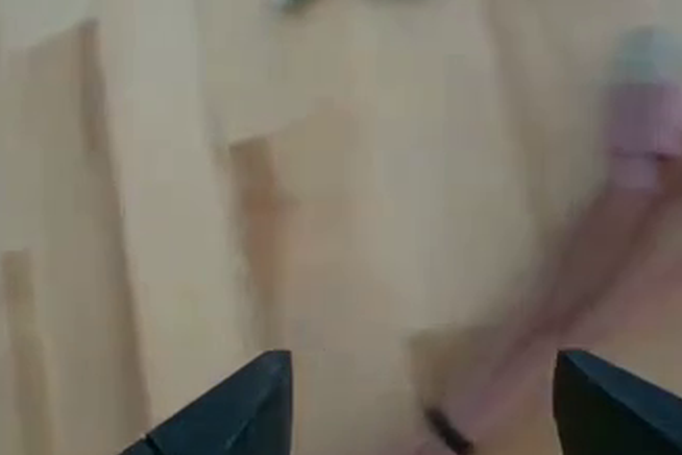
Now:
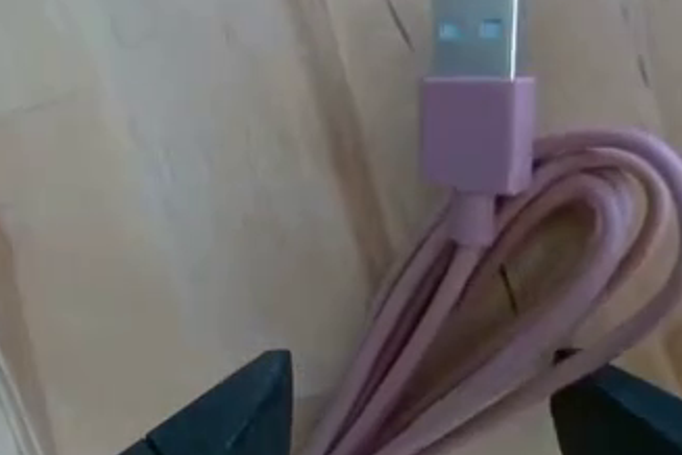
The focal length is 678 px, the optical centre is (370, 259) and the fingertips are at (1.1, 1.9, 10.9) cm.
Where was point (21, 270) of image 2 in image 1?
[286, 227]
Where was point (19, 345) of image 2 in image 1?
[270, 278]
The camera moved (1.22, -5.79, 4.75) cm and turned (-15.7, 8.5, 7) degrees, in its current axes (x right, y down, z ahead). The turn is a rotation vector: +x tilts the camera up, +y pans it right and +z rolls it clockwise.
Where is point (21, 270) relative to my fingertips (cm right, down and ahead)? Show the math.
In image 1: (286, 227)
Lens distortion: small
With the camera's turn undone = (286, 227) rotated by (15.7, -8.5, -7) degrees = (158, 48)
Parallax in y = 48 - 270 = -222 px
Pixels from centre = 48 - 259 = -211 px
Depth = (focal length × move down - pixels from centre × move ahead) / parallax = (678 × (-5.79) - (-211) × 4.75) / (-222) = (-3925.62 - (-1002.25)) / (-222) = -2923.37 / (-222) = 13.2 cm
Right of the camera = (x - centre x) × depth / focal length = (21 - 370) × 13.2 / 678 = -6.8 cm
Down from the camera = (y - centre y) × depth / focal length = (270 - 259) × 13.2 / 678 = 0.2 cm
Offset = (right, down, depth) - fingertips = (-6.8, 0.2, 13.2) - (1.1, 1.9, 10.9) = (-7.9, -1.7, 2.3) cm
Is that point where the fingertips would close? no
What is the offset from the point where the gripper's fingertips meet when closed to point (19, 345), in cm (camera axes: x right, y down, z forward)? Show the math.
In image 1: (270, 278)
Lens distortion: small
With the camera's turn undone = (270, 278) rotated by (15.7, -8.5, -7) degrees = (151, 106)
Parallax in y = 106 - 345 = -239 px
Pixels from centre = 106 - 259 = -153 px
Depth = (focal length × move down - pixels from centre × move ahead) / parallax = (678 × (-5.79) - (-153) × 4.75) / (-239) = (-3925.62 - (-726.75)) / (-239) = -3198.87 / (-239) = 13.4 cm
Right of the camera = (x - centre x) × depth / focal length = (19 - 370) × 13.4 / 678 = -6.9 cm
Down from the camera = (y - centre y) × depth / focal length = (345 - 259) × 13.4 / 678 = 1.7 cm
Offset = (right, down, depth) - fingertips = (-6.9, 1.7, 13.4) - (1.1, 1.9, 10.9) = (-8.0, -0.2, 2.5) cm
Is that point where the fingertips would close? no
